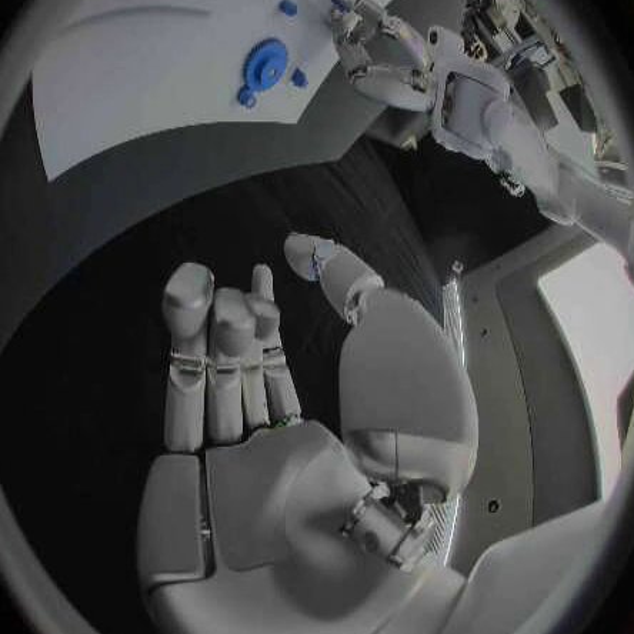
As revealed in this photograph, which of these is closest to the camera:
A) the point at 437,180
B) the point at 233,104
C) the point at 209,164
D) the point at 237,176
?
the point at 233,104

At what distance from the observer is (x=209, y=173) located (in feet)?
0.828

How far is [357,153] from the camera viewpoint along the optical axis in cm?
165.2

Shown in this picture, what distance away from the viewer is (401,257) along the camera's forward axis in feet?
6.276

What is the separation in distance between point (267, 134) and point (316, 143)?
0.222 metres

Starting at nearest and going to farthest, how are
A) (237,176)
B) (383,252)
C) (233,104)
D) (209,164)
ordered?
(233,104), (209,164), (237,176), (383,252)

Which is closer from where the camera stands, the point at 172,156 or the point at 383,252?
the point at 172,156

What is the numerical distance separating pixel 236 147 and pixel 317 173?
1.084 meters

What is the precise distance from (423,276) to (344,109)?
237.9cm

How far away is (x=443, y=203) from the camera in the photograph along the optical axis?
7.340ft

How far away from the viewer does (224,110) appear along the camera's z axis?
0.558ft

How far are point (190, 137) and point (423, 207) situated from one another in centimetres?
299.3

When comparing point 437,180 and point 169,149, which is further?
point 437,180

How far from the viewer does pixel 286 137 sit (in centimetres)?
33.4

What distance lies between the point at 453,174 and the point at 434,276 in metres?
1.253

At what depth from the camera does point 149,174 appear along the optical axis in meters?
0.155

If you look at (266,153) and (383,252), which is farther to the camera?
(383,252)

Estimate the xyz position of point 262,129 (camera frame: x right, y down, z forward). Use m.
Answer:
(-0.090, -0.260, 0.260)

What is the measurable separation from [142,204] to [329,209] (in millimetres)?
1157

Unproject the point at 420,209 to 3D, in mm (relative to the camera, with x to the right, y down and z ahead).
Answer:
(1521, -1236, 2406)

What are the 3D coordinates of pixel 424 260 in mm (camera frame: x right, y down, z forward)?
(1560, -639, 2491)

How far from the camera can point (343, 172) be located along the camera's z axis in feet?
4.596

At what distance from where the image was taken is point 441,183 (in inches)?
83.44
